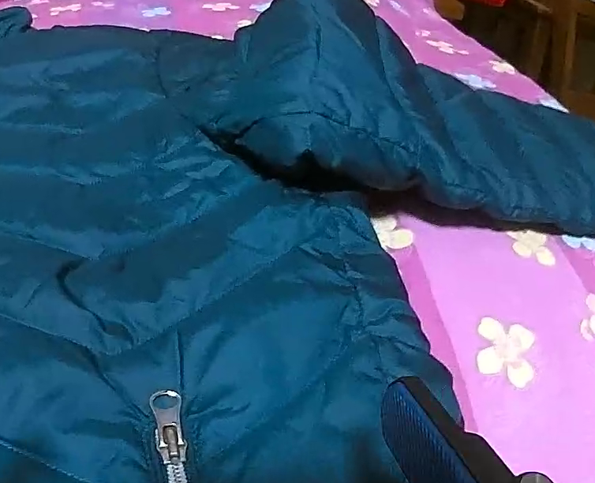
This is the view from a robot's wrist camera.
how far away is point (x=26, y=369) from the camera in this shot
Estimated at 150 mm.

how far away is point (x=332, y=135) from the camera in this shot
Estimated at 236 mm.

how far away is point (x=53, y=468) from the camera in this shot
Estimated at 130 mm.

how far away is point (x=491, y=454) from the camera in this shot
Estimated at 84 mm.

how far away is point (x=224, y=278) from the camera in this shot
Estimated at 198 mm.

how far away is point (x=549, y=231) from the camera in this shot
Estimated at 302 mm.

